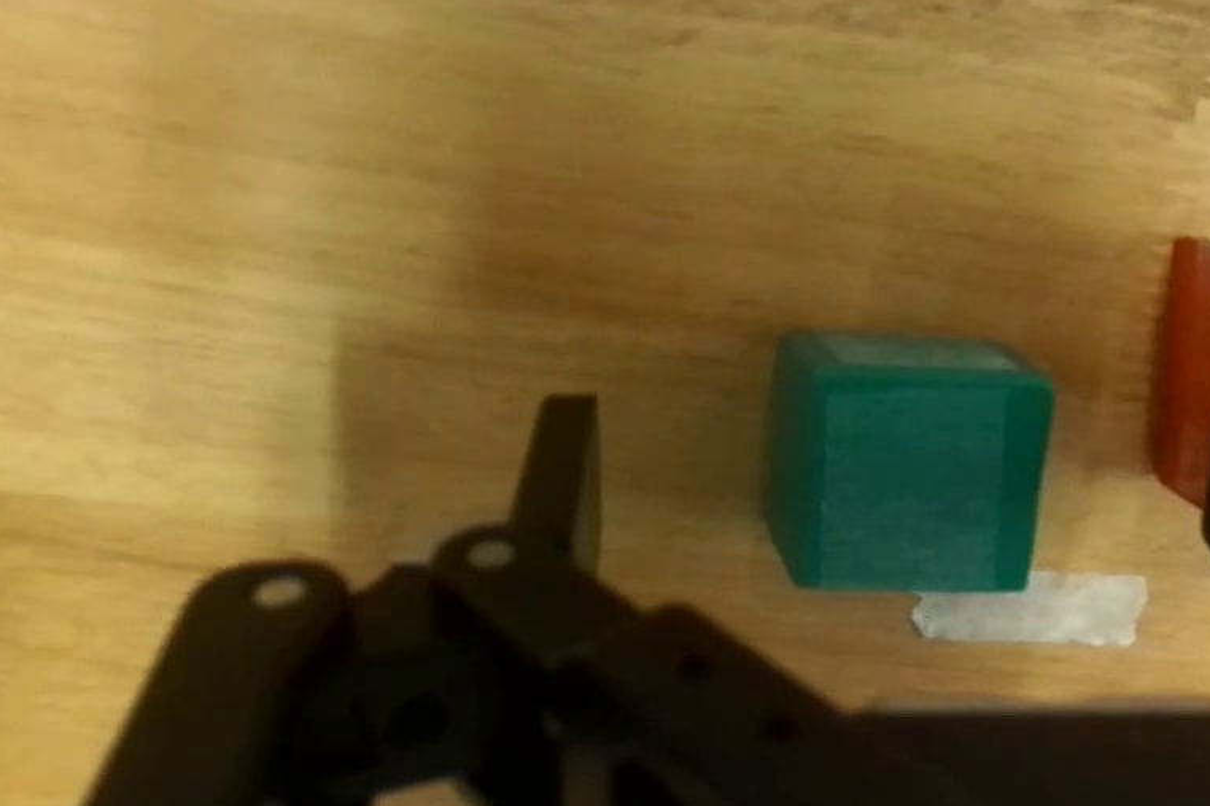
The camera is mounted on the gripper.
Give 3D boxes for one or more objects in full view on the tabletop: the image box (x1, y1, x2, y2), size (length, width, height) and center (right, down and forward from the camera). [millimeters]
green cube: [766, 332, 1054, 591], [35, 33, 26], [41, 6, 166] mm

